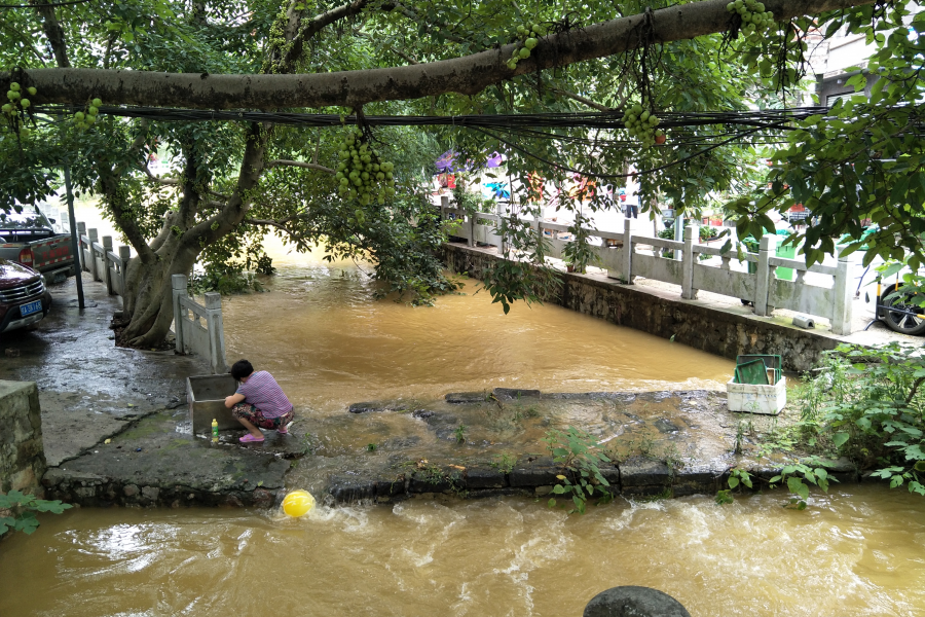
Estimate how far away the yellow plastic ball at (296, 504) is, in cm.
588.7
